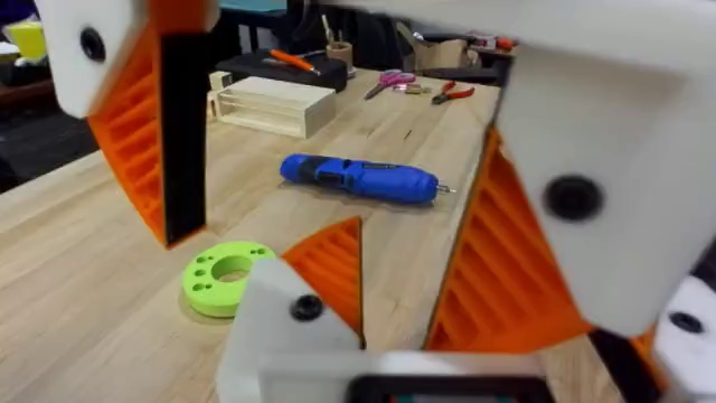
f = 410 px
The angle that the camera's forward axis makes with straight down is 57 deg.
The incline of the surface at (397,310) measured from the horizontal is 0 deg.
